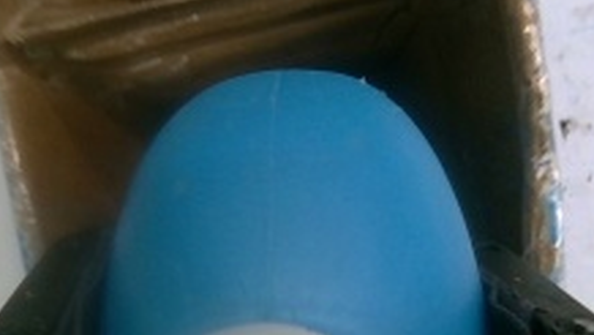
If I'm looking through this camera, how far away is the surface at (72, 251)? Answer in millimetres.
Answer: The estimated depth of the surface at (72, 251) from the camera is 90 mm.
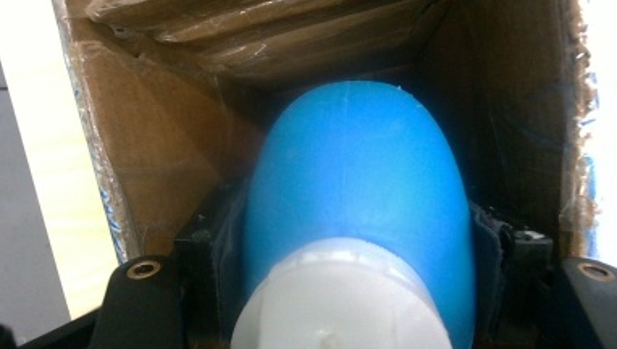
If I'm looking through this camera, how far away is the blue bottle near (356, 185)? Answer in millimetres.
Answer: The estimated depth of the blue bottle near (356, 185) from the camera is 76 mm.
